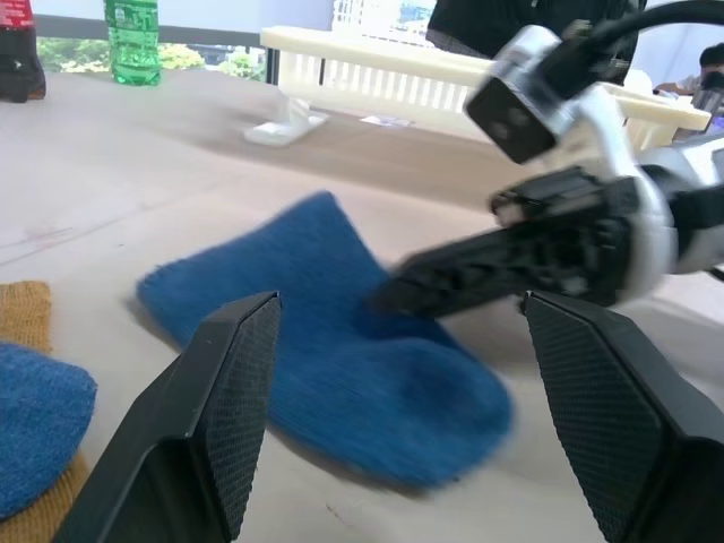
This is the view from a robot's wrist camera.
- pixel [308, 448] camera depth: 5.3 inches
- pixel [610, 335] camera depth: 2.9 inches
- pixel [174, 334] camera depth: 6.5 inches
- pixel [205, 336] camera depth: 3.0 inches
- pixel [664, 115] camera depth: 12.7 inches
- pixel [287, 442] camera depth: 5.3 inches
